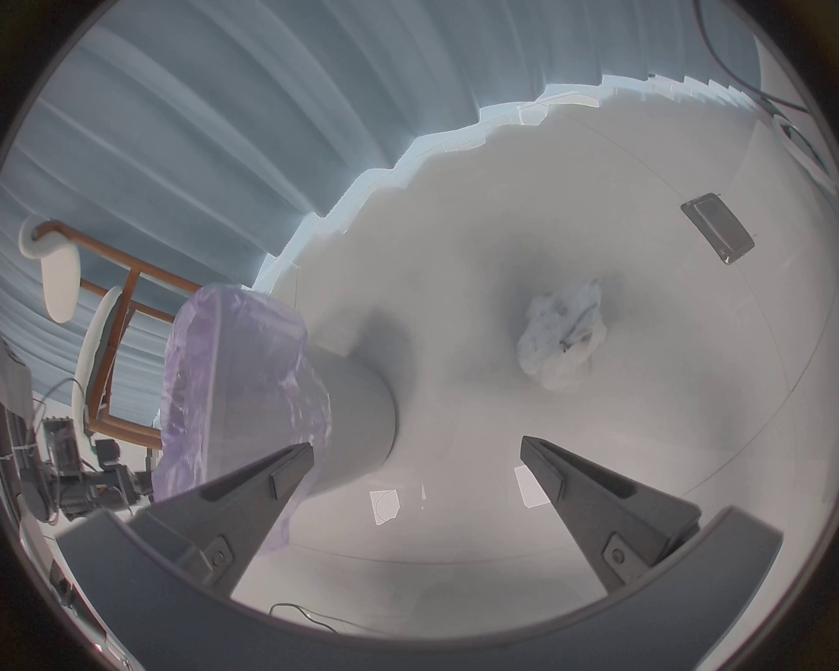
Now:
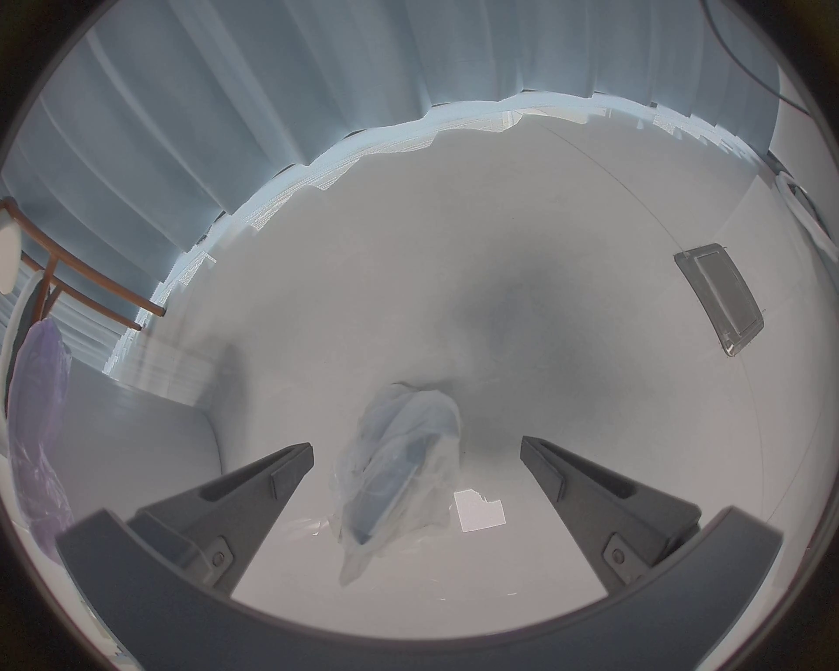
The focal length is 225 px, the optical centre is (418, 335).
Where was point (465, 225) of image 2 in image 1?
[547, 202]
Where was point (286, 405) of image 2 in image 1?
[454, 331]
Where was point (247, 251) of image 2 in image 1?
[356, 241]
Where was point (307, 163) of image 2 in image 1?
[390, 167]
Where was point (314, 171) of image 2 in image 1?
[393, 172]
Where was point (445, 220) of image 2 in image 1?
[532, 200]
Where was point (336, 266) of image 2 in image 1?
[461, 237]
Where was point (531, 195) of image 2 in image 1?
[583, 178]
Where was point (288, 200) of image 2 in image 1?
[377, 198]
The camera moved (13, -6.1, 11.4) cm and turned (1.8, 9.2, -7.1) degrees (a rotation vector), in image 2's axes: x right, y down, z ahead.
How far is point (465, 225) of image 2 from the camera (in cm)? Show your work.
Match in image 1: (547, 202)
Lens distortion: too large to triangulate
Depth ≈ 22.5 cm
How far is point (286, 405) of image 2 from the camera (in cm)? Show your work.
Match in image 1: (454, 331)
Lens distortion: too large to triangulate
Depth ≈ 20.0 cm
